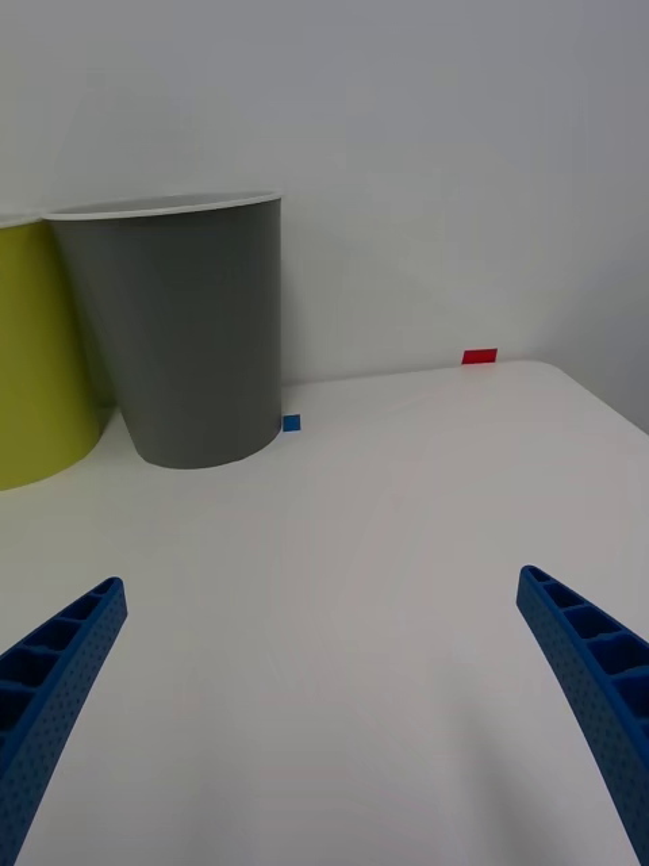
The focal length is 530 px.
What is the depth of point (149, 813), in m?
0.237
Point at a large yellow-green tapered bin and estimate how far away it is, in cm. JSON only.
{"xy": [47, 410], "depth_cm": 49.4}
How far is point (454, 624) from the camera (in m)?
0.318
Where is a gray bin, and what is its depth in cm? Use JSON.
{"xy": [185, 320], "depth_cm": 42.8}
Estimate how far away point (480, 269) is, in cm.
62.4
